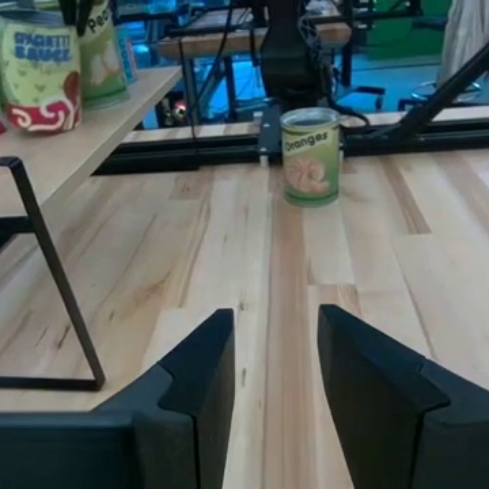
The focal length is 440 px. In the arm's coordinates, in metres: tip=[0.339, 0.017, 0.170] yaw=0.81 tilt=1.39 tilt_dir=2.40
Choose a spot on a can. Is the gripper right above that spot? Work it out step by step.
Can: pixel (309, 124)
Where the gripper would land: below the image
Gap right in the image ≈ 0.065 m
Gap up in the image ≈ 0.406 m
Image right, in the arm's axes = (cos(yaw), sin(yaw)) = (cos(0.81), sin(0.81)) = (0.689, 0.724)
Image up, in the arm's axes = (-sin(yaw), cos(yaw)) = (-0.724, 0.689)
Move = gap right · image right + gap up · image up = 0.065 · (0.689, 0.724) + 0.406 · (-0.724, 0.689) = (-0.249, 0.327) m
New position = tip + move = (0.339, 0.017) + (-0.249, 0.327) = (0.090, 0.344) m
Distance to move = √((-0.249)² + 0.327²) = 0.411 m
Lined up (within 0.02 m)? 0.411 ≥ 0.02, so no
